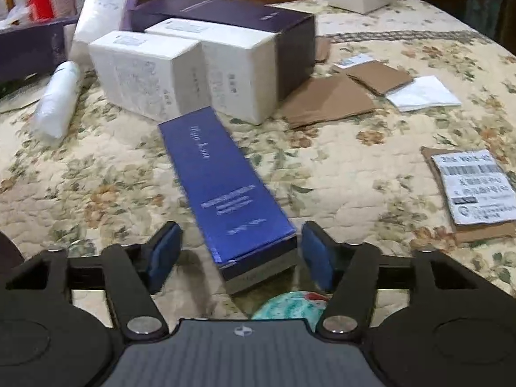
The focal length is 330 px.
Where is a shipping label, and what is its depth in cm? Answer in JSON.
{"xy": [477, 193], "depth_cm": 16.1}
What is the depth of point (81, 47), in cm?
29.5
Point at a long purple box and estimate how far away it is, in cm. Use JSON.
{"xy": [233, 15], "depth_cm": 25.4}
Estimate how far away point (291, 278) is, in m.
0.147
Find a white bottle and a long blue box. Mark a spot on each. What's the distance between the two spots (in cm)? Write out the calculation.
White bottle: pixel (57, 102), depth: about 24.9 cm
Long blue box: pixel (228, 184), depth: about 13.3 cm
Offset in the image plane: about 16.0 cm
Depth offset = 24.9 - 13.3 = 11.6 cm
Total distance = sqrt(offset in the image plane^2 + depth offset^2) = sqrt(16.0^2 + 11.6^2) = 19.8 cm
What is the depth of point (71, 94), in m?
0.268
